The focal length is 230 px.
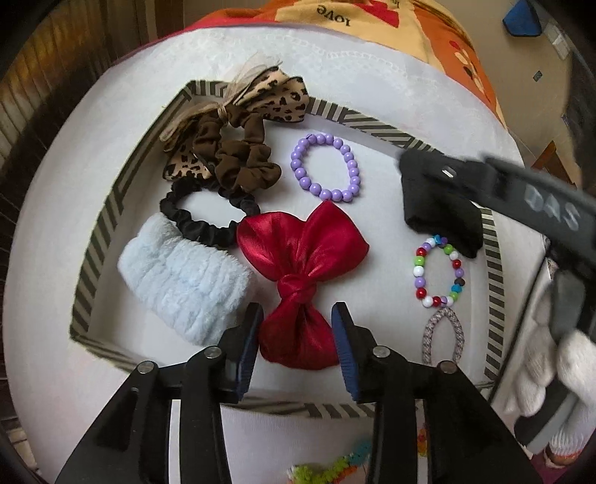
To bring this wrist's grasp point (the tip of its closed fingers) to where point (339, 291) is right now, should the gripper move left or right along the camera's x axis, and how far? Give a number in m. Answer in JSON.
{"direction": "right", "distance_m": 0.029}

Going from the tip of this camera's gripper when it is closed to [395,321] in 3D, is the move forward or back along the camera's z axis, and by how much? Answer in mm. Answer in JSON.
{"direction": "forward", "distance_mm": 28}

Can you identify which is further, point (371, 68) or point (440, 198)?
point (371, 68)

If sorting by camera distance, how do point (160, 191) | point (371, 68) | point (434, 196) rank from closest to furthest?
1. point (160, 191)
2. point (434, 196)
3. point (371, 68)

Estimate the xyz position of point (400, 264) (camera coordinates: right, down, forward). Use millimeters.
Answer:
(84, 12, 175)

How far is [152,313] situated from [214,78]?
0.23 m

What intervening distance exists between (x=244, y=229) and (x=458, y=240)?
7.74 inches

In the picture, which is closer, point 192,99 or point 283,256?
point 283,256

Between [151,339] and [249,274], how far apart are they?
85 mm

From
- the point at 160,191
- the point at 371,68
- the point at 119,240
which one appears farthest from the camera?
the point at 371,68

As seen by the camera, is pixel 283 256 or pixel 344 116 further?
pixel 344 116

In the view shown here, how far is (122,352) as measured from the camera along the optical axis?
0.11m

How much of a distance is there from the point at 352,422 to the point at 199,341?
123 mm

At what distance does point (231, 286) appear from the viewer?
0.346ft

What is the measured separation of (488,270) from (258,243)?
224 millimetres

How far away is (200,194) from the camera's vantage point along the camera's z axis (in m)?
0.16

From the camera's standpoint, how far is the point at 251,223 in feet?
0.43

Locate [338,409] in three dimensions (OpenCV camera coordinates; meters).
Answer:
(0.023, 0.090, 0.105)

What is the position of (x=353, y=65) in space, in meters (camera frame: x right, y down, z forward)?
(0.064, -0.214, 0.197)

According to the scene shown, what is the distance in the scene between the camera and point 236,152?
0.14 meters

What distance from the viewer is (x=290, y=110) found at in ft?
0.57

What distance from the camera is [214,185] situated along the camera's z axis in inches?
5.94

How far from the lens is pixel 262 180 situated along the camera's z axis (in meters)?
0.15

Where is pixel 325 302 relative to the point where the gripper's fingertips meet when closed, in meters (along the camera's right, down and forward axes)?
(0.019, 0.001, 0.022)

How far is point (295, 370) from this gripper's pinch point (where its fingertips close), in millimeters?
44

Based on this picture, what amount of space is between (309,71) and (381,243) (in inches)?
7.65

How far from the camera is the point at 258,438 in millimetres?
113
